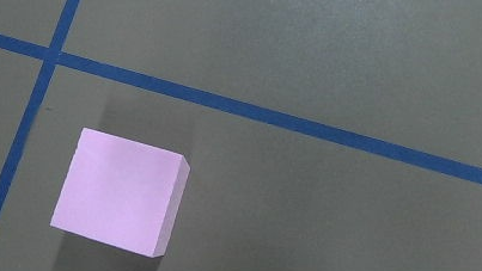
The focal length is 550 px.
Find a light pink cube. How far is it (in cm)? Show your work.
Pixel: (123, 186)
Edges: (106, 242), (136, 143)
Apparent span = sqrt((136 - 106)**2 + (242 - 143)**2) = 103 px
Actual span ~ 5.9 cm
Depth = focal length * actual span / apparent span = 550 * 5.9 / 103 = 31.5 cm
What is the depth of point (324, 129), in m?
0.374
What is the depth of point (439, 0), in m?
0.385
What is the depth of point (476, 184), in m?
0.358
